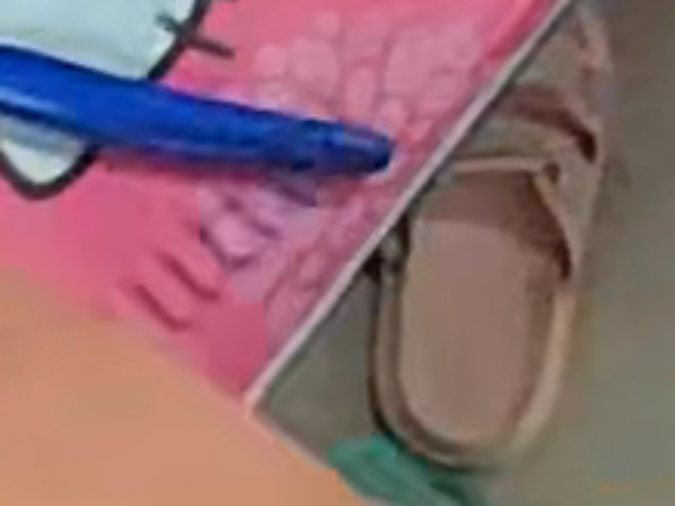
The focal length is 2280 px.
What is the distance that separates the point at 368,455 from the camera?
3.576 feet

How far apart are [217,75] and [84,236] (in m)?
0.040

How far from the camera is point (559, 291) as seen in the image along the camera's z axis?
1127mm

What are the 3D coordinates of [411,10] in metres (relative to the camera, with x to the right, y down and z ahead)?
(0.014, -0.047, 0.443)

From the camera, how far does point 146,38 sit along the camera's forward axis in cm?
44.0

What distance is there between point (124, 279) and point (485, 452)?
71.4cm

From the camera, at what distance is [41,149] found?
43.8 cm

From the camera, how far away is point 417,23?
443mm

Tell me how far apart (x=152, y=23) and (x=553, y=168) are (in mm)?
682

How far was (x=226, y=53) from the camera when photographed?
17.37 inches

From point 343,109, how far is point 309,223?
23 mm

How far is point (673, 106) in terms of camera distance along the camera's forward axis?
1231 mm

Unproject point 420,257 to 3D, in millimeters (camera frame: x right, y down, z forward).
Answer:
(40, 2, 1128)

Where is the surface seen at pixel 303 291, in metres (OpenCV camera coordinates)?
(-0.007, 0.007, 0.444)

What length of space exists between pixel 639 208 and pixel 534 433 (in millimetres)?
162

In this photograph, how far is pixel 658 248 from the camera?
124.2 centimetres

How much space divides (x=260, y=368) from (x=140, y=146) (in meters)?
0.049

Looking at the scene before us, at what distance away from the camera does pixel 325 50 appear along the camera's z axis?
1.451 ft
